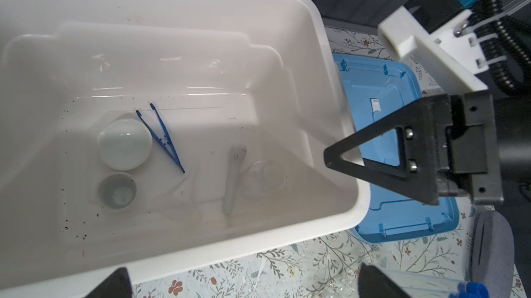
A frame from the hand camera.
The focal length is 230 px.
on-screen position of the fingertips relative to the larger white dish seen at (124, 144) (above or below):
Below.
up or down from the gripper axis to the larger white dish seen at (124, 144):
Down.
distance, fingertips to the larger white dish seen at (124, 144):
286 millimetres.
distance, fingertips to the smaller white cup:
268 millimetres.
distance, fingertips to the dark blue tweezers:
278 millimetres.
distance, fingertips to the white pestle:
254 millimetres.
